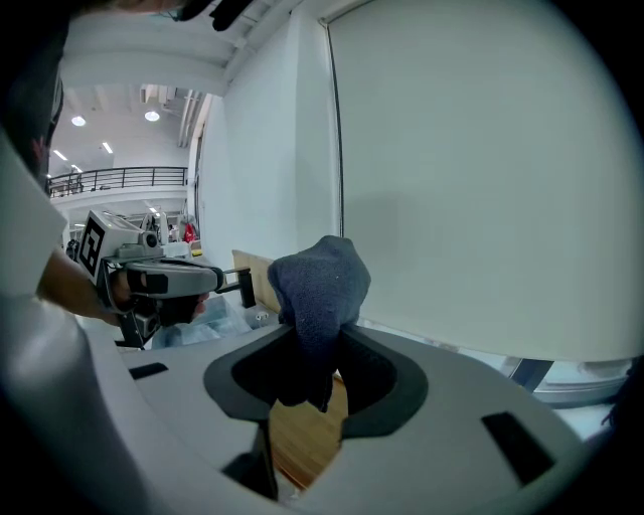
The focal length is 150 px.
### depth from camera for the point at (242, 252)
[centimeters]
80.1 centimetres or so.

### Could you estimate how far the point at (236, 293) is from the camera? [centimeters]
It's roughly 72.8 centimetres from the lens.

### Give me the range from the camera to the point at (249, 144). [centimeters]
I'd say 67.5 centimetres.

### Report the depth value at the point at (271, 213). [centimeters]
That's 57.4 centimetres.

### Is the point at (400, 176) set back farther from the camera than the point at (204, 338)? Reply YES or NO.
NO

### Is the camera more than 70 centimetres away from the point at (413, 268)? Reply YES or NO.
NO

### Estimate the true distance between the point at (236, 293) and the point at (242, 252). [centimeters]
It comes to 22.5 centimetres.

